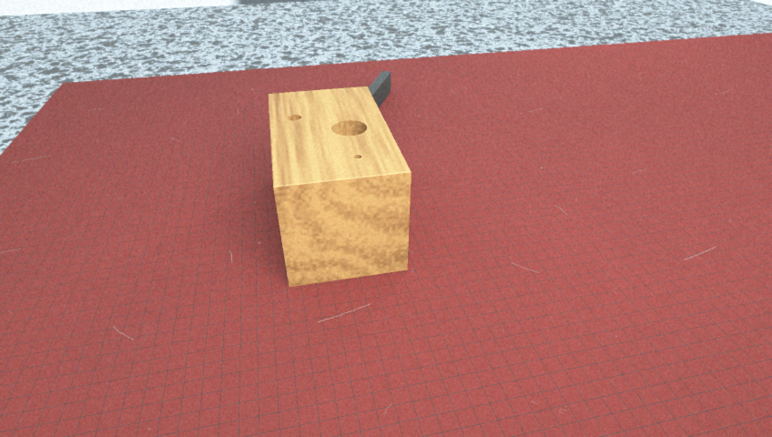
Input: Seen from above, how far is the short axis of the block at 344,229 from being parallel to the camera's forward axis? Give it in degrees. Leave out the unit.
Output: 78
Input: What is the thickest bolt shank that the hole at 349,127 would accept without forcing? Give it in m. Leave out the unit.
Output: 0.021
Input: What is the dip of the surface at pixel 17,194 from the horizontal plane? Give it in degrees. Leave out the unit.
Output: 0
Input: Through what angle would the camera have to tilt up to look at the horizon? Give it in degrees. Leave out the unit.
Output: 36
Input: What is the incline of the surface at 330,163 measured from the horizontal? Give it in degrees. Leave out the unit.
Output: 0
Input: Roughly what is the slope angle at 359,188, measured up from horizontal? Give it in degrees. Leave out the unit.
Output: 90
